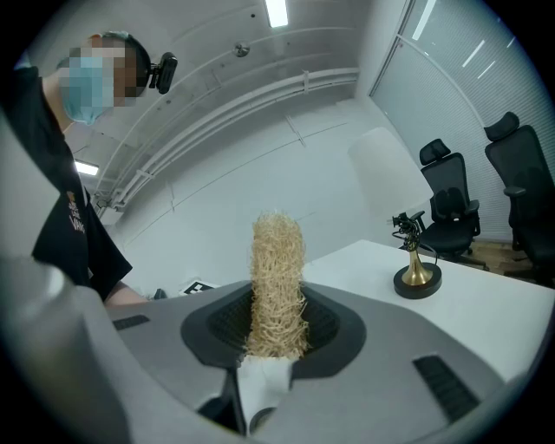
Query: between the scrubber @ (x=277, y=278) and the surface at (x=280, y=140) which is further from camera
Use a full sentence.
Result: From the camera's viewpoint, the farther of the scrubber @ (x=277, y=278) and the surface at (x=280, y=140) is the surface at (x=280, y=140).
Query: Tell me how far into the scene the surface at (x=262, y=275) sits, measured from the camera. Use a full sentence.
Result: Looking through the camera, the surface at (x=262, y=275) is about 9.5 centimeters away.
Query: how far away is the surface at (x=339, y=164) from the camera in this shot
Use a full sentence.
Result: From the lens, the surface at (x=339, y=164) is about 171.6 centimeters away.
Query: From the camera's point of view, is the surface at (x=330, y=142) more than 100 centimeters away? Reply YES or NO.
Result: YES.
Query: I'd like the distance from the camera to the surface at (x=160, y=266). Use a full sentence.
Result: The surface at (x=160, y=266) lies at roughly 205.4 centimeters from the camera.
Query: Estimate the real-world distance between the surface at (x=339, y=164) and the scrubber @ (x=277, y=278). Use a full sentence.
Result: The surface at (x=339, y=164) and the scrubber @ (x=277, y=278) sit about 203.4 centimeters from each other.
